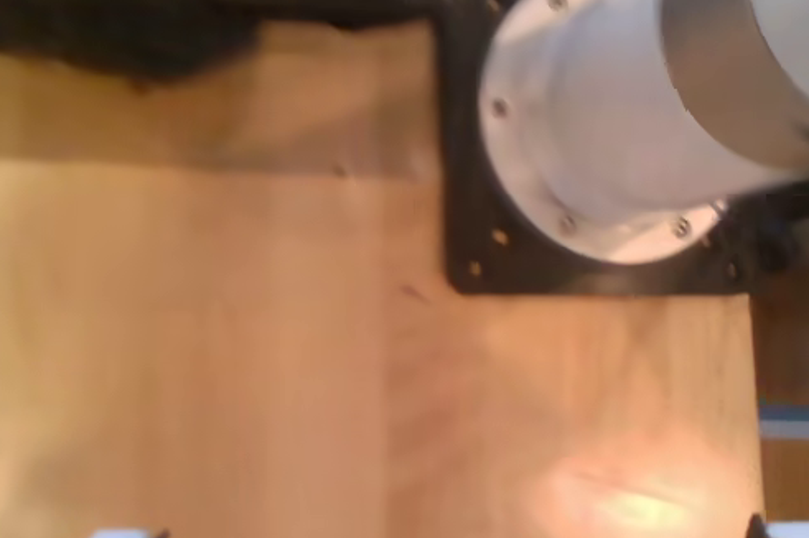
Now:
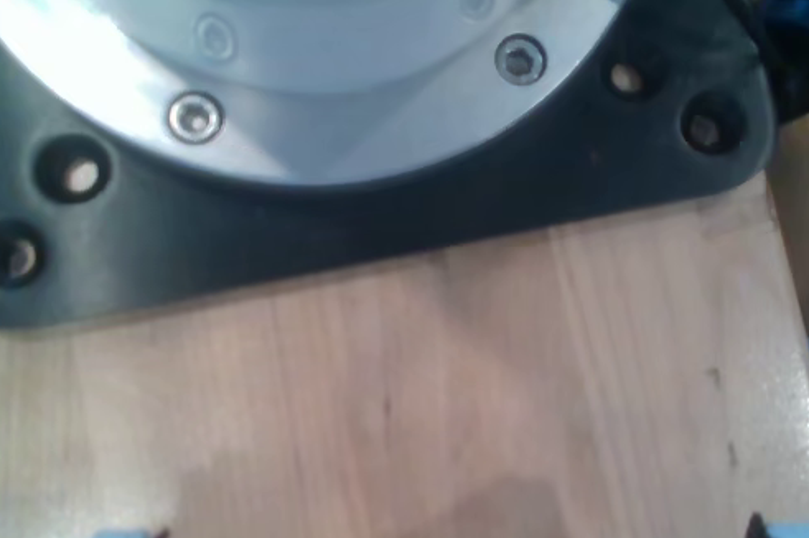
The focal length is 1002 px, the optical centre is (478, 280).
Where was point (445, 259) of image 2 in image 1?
[627, 300]
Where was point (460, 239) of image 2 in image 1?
[646, 293]
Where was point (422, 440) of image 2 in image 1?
[608, 374]
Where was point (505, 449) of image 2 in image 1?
[638, 385]
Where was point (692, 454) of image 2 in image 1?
[706, 402]
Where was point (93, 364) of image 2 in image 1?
[491, 313]
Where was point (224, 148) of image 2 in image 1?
[583, 239]
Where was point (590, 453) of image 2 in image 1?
[669, 393]
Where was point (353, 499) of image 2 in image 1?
[579, 392]
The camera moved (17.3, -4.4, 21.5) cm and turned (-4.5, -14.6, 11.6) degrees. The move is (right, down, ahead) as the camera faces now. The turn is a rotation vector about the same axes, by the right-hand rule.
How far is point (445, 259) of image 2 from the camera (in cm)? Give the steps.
In image 1: (627, 300)
Lens distortion: small
Corrected for the turn = (627, 300) rotated by (4.5, 14.6, -11.6) degrees = (896, 160)
Disparity in x = 896 - 445 = 451 px
Pixels from centre = 896 - 478 = 418 px
Depth = (focal length × move right - pixels from centre × move ahead) / disparity = (1002 × 17.3 - 418 × 21.5) / 451 = (17334.6 - 8987) / 451 = 8347.6 / 451 = 18.5 cm
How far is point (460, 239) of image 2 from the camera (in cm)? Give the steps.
In image 1: (646, 293)
Lens distortion: small
Corrected for the turn = (646, 293) rotated by (4.5, 14.6, -11.6) degrees = (917, 148)
Disparity in x = 917 - 460 = 457 px
Pixels from centre = 917 - 478 = 439 px
Depth = (focal length × move right - pixels from centre × move ahead) / disparity = (1002 × 17.3 - 439 × 21.5) / 457 = (17334.6 - 9438.5) / 457 = 7896.1 / 457 = 17.3 cm
